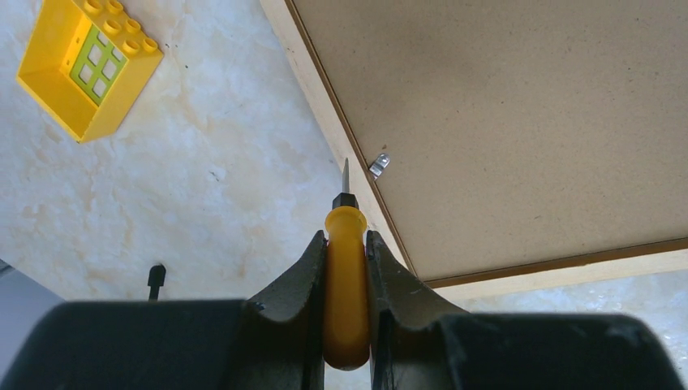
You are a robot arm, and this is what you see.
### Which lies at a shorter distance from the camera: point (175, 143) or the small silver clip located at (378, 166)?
The small silver clip located at (378, 166).

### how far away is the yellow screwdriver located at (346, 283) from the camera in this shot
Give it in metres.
0.111 m.

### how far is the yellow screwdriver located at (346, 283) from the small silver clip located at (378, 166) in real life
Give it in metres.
0.134 m.

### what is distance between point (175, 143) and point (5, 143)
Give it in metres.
0.214 m.

